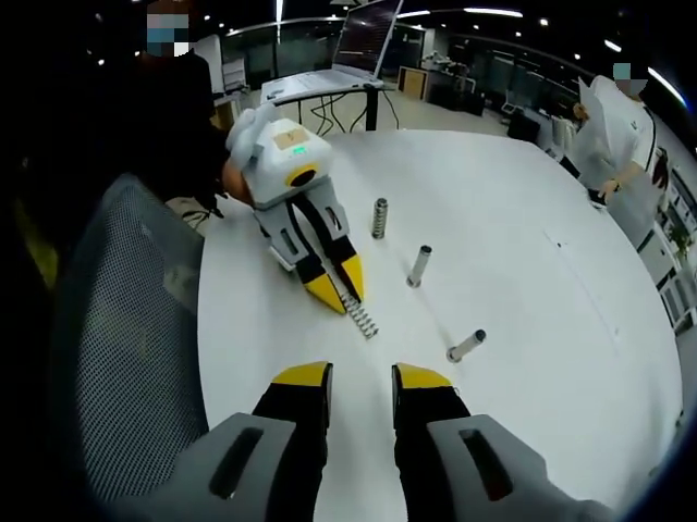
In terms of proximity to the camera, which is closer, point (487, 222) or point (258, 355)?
point (258, 355)

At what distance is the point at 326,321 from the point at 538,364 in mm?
257

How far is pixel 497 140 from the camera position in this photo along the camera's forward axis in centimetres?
61.3

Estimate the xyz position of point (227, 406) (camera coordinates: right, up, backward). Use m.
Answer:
(-0.126, -0.137, -0.166)

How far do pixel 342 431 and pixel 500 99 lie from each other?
18.552ft

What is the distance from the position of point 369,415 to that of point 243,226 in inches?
11.74

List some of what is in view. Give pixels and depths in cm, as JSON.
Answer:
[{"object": "sprung pin", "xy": [380, 219], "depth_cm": 27.2}, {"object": "held spring", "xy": [362, 314], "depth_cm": 23.3}]

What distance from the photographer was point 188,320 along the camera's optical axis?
22.9cm

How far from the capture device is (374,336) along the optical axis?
0.723 feet

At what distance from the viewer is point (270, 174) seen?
148 mm

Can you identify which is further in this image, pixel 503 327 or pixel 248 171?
pixel 503 327

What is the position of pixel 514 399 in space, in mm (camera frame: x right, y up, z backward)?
(167, -143, -170)

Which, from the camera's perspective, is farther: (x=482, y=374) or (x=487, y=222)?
(x=487, y=222)

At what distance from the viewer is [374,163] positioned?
42.6 cm

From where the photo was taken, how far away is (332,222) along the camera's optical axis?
0.733ft

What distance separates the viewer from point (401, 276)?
10.41 inches

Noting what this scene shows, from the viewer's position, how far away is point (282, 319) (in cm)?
22.8

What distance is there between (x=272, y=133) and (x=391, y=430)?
26.2 centimetres
